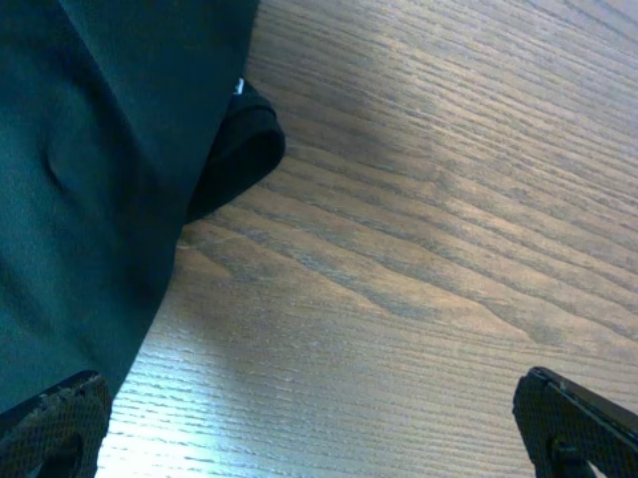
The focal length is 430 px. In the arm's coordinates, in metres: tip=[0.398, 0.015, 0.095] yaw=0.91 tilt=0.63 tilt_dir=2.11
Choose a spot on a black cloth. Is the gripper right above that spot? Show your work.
Black cloth: pixel (76, 137)
Where the gripper would land: (252, 341)
Offset right in the picture ≈ -0.071 m
Offset up in the picture ≈ 0.079 m
Picture right, in the arm's axes = (cos(yaw), sin(yaw)) = (cos(0.91), sin(0.91)) = (0.614, 0.790)
Picture up, in the arm's axes = (-sin(yaw), cos(yaw)) = (-0.790, 0.614)
Move = offset right * picture right + offset up * picture up = -0.071 * (0.614, 0.790) + 0.079 * (-0.790, 0.614) = (-0.106, -0.008) m
Target = tip + move = (0.398, 0.015) + (-0.106, -0.008) = (0.292, 0.007) m
Length of the move = sqrt((-0.106)^2 + (-0.008)^2) = 0.106 m
Lined up (within 0.02 m)? 0.106 >= 0.02, so no
